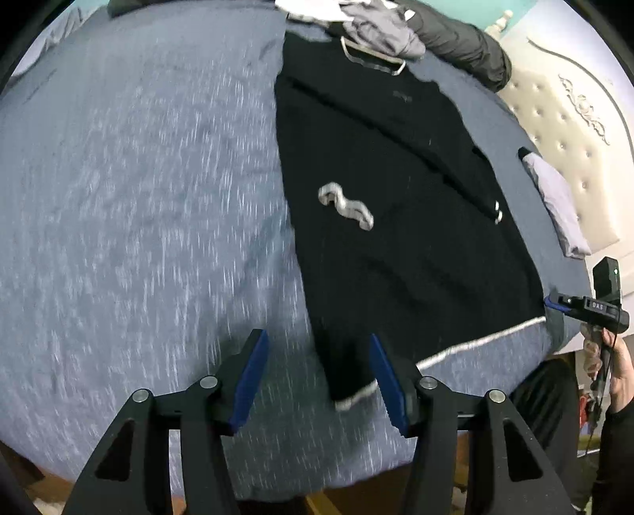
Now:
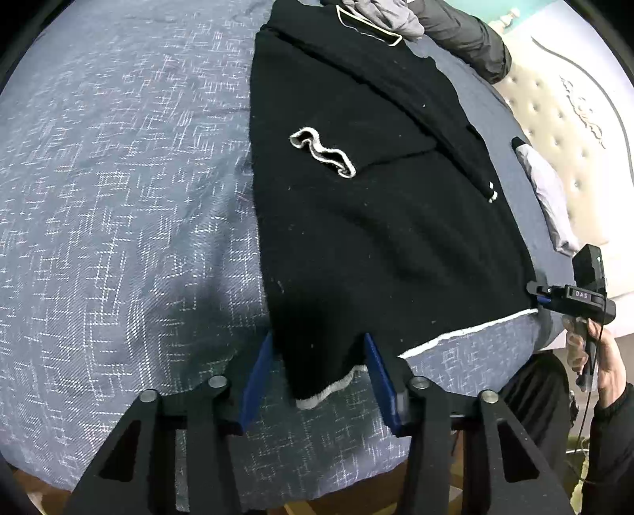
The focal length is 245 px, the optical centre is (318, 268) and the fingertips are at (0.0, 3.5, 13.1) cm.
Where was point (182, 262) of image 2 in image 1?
[248, 307]
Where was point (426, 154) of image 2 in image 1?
[434, 189]
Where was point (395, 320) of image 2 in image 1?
[410, 341]
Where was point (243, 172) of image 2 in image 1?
[286, 231]
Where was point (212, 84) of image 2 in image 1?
[244, 142]
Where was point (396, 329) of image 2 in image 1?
[409, 347]
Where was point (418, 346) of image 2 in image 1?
[427, 358]
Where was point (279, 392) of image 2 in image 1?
[323, 399]
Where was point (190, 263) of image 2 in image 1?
[255, 308]
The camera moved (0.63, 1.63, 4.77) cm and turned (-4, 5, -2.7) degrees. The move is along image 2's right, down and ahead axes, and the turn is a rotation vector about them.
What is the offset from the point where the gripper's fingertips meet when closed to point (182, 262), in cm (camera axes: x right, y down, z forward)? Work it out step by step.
Match in image 1: (248, 307)
Lens distortion: too large to triangulate
Depth ≈ 11.7 cm
Right of the camera ≈ -7.3 cm
Down from the camera ≈ -0.3 cm
From the fingertips = (right, down, depth) − fingertips = (-7.3, -0.3, 11.7) − (0.0, 3.5, 13.1) = (-7.3, -3.8, -1.4) cm
Between the fingers? no
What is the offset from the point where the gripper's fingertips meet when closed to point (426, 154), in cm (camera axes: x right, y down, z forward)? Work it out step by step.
Match in image 1: (434, 189)
Lens distortion: too large to triangulate
Depth ≈ 24.1 cm
Right of the camera ≈ 12.6 cm
Down from the camera ≈ -13.2 cm
From the fingertips = (right, down, depth) − fingertips = (12.6, -13.2, 24.1) − (0.0, 3.5, 13.1) = (12.6, -16.7, 11.0) cm
Between the fingers? no
